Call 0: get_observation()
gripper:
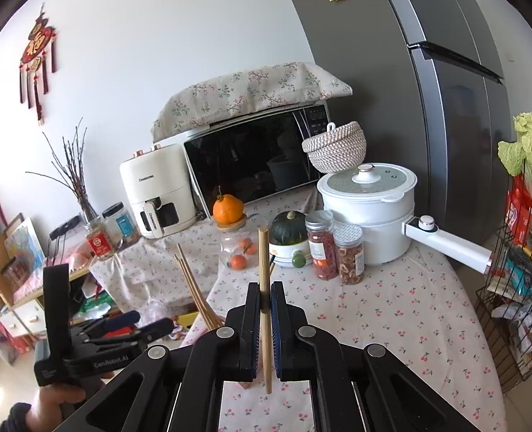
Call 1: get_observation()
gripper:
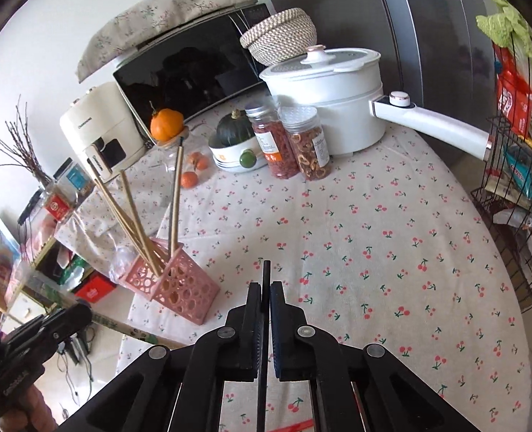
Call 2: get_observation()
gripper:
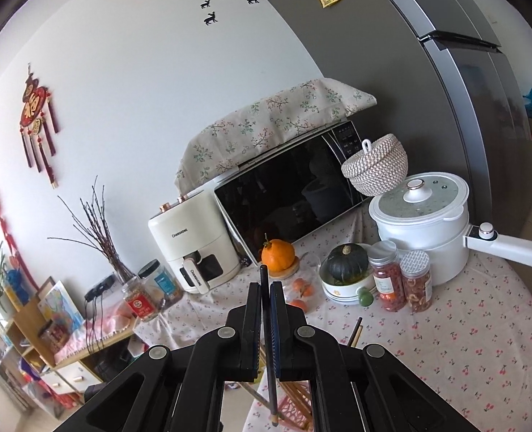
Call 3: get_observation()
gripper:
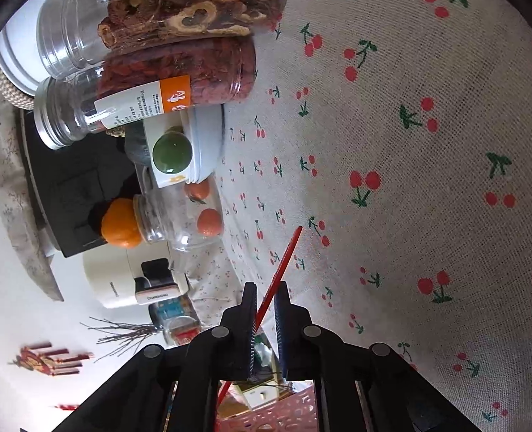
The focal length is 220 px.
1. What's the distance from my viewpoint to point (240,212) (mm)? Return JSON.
{"estimate_mm": 207}
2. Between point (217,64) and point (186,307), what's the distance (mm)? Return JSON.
{"estimate_mm": 678}
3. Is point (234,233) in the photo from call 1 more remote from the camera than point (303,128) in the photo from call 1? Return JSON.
{"estimate": true}
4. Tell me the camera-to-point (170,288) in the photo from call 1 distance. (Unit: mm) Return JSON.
{"estimate_mm": 229}
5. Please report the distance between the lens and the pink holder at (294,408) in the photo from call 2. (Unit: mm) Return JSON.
{"estimate_mm": 242}
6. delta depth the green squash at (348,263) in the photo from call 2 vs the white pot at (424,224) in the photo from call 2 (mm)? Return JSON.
{"estimate_mm": 151}
